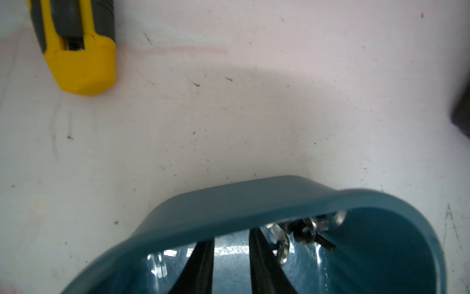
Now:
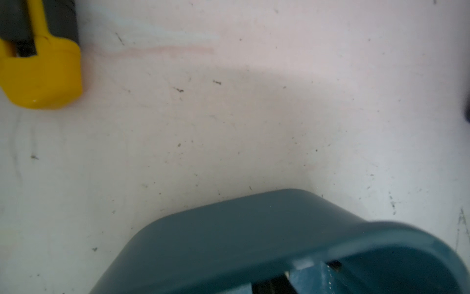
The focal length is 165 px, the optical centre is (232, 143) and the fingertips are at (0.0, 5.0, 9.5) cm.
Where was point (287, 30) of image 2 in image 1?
[291, 36]
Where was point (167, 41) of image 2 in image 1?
[187, 42]
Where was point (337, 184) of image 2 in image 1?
[333, 175]
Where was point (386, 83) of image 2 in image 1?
[378, 86]
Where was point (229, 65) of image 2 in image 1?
[239, 64]
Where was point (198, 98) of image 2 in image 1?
[212, 92]
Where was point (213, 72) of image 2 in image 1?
[225, 70]
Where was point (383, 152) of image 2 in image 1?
[376, 148]
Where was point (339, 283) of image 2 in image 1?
[334, 267]
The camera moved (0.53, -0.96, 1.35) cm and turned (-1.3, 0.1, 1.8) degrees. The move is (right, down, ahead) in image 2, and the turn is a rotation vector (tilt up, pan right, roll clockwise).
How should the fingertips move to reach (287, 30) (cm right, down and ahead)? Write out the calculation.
Same point in image 1: (291, 36)
Lens distortion: small
Corrected for the turn = (291, 36) rotated by (1.3, -0.1, -1.8) degrees = (288, 29)
Parallax in x = 288 - 287 = 1 px, too small to triangulate
Depth ≈ 10.2 cm
Right of the camera ≈ 3.4 cm
Down from the camera ≈ -6.5 cm
From the fingertips = (right, down, depth) - fingertips = (3.4, -6.5, 10.2) - (0.0, 5.0, 9.5) = (3.4, -11.5, 0.7) cm
Would the fingertips close on that exact spot? no
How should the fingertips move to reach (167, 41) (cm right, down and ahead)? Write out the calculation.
Same point in image 1: (187, 42)
Lens distortion: small
Corrected for the turn = (187, 42) rotated by (1.3, -0.1, -1.8) degrees = (183, 38)
Parallax in x = 183 - 167 = 16 px
Pixels from centre = 183 - 232 = -49 px
Depth = (focal length × move right - pixels from centre × move ahead) / parallax = (165 × 0.53 - (-49) × 1.35) / 16 = (87.45 - (-66.15)) / 16 = 153.6 / 16 = 9.6 cm
Right of the camera ≈ -3.8 cm
Down from the camera ≈ -5.6 cm
From the fingertips = (right, down, depth) - fingertips = (-3.8, -5.6, 9.6) - (0.0, 5.0, 9.5) = (-3.8, -10.6, 0.1) cm
Would the fingertips close on that exact spot? no
